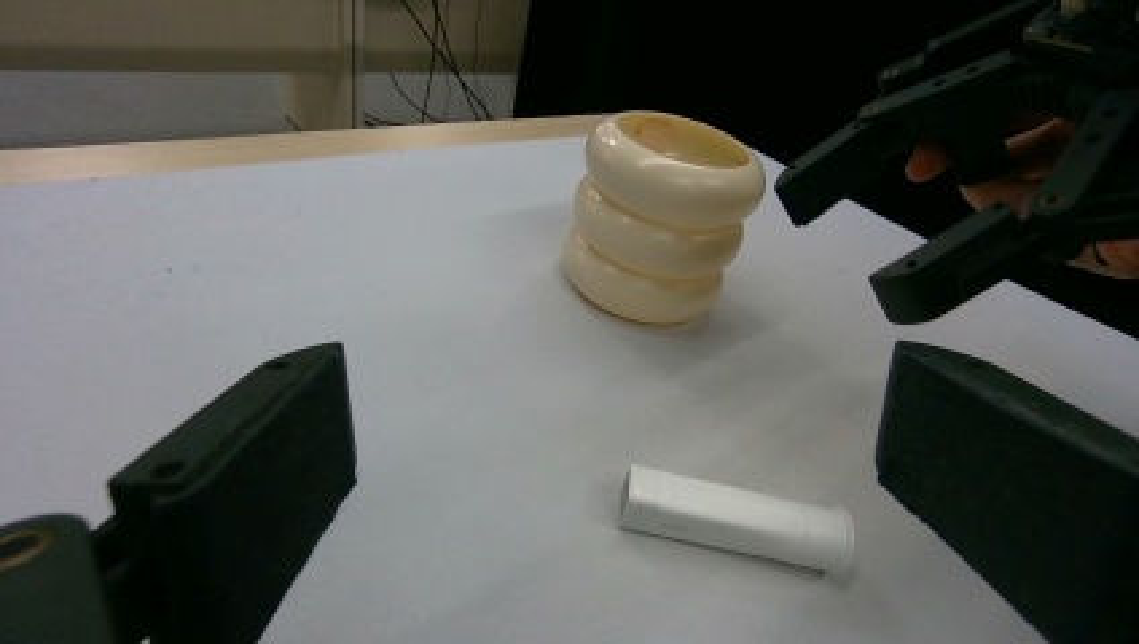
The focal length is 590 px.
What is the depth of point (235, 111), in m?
2.143
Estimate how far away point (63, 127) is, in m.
1.780
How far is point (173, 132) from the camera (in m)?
1.915
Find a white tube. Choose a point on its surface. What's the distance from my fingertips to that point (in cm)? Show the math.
Where the fingertips would meet: pixel (619, 360), depth ≈ 11.4 cm
White tube: pixel (713, 516), depth ≈ 22.6 cm
Ahead = object depth - fingertip depth = 22.6 - 11.4 = 11.2 cm
Right of the fingertips ≈ 4.6 cm
Down from the fingertips ≈ 6.8 cm
Distance = sqrt(ahead^2 + right^2 + down^2) = sqrt(11.2^2 + 4.6^2 + 6.8^2) = 13.9 cm
